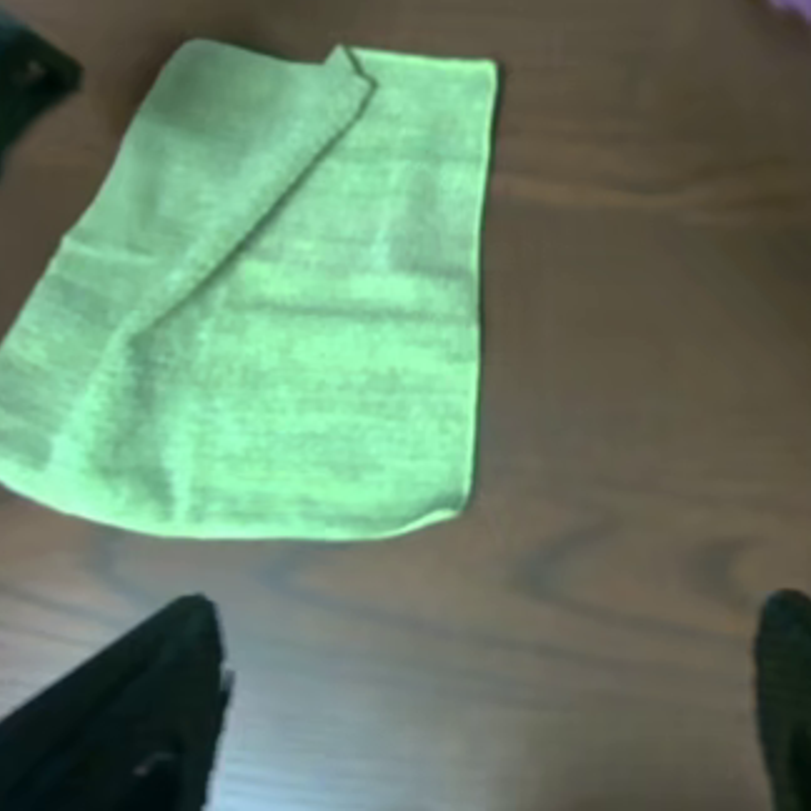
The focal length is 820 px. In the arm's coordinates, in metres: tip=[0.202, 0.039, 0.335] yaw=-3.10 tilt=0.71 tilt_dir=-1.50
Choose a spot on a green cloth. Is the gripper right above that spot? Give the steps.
Green cloth: pixel (221, 394)
Going straight down, the gripper lands at: (501, 606)
Gap right in the picture ≈ -0.156 m
Gap up in the picture ≈ 0.114 m
Picture right, in the arm's axes = (cos(yaw), sin(yaw)) = (cos(-3.10), sin(-3.10)) = (-0.999, -0.042)
Picture up, in the arm's axes = (-sin(yaw), cos(yaw)) = (0.042, -0.999)
Move = gap right * picture right + gap up * picture up = -0.156 * (-0.999, -0.042) + 0.114 * (0.042, -0.999) = (0.161, -0.107) m
Goal = tip + move = (0.202, 0.039) + (0.161, -0.107) = (0.363, -0.068) m
Distance to move = sqrt(0.161^2 + (-0.107)^2) = 0.193 m
Lined up (within 0.02 m)? 0.193 >= 0.02, so no
